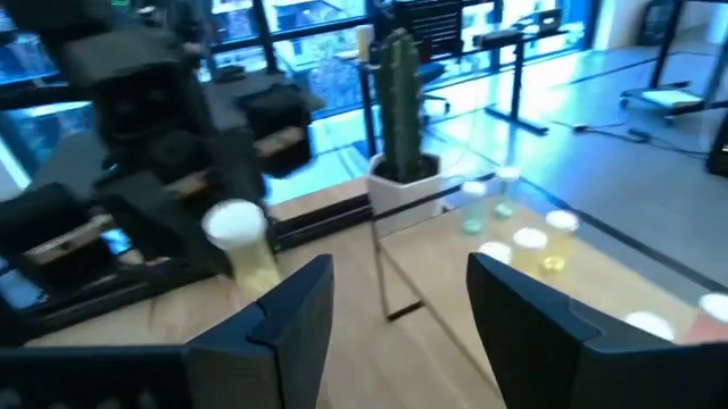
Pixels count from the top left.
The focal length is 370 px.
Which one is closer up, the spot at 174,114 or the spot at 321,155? The spot at 174,114
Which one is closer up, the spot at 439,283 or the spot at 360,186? The spot at 439,283
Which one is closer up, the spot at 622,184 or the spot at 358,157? The spot at 622,184
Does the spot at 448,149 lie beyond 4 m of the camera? No
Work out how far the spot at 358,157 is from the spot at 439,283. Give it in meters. Around 2.49 m
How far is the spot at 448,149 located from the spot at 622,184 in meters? Around 1.17 m
